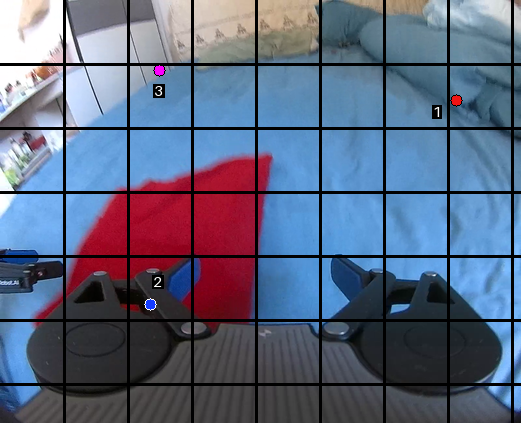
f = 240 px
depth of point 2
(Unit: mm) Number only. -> 73
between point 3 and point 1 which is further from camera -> point 3
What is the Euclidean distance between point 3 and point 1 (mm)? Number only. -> 1797
